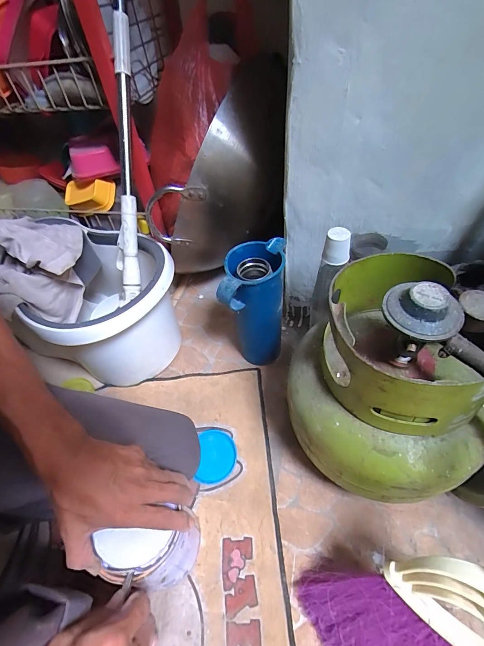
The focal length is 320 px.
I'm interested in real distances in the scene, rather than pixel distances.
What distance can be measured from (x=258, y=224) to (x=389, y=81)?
1.084ft

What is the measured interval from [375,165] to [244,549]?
0.546 meters

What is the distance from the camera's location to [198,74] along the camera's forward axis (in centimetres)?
53.2

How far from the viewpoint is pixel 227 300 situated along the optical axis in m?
0.465

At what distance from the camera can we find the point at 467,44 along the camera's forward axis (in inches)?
12.79

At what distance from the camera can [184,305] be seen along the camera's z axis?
76.4 centimetres

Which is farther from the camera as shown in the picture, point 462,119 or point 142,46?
point 142,46

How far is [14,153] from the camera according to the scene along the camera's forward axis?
0.912 metres

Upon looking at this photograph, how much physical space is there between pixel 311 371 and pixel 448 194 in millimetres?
304

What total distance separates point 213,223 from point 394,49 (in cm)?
36.5

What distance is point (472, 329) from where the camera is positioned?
33.6 centimetres

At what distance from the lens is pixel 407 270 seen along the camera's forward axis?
1.244ft

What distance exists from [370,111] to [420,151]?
0.274 ft

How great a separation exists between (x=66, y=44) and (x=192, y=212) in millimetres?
398

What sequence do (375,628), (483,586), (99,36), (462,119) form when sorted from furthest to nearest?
(99,36) > (462,119) > (375,628) > (483,586)

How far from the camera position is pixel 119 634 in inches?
9.80

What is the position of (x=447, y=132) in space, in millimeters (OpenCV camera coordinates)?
(249, -231, 386)

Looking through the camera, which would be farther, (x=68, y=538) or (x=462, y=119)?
(x=462, y=119)

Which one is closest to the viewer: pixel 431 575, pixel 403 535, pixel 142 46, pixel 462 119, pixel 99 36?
pixel 431 575

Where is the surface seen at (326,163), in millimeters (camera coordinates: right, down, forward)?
(115, -218, 434)

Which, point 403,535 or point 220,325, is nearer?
point 403,535

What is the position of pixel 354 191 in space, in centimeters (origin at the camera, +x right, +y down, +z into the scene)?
(16.1, -18.8, 45.6)

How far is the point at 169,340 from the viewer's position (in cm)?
58.9
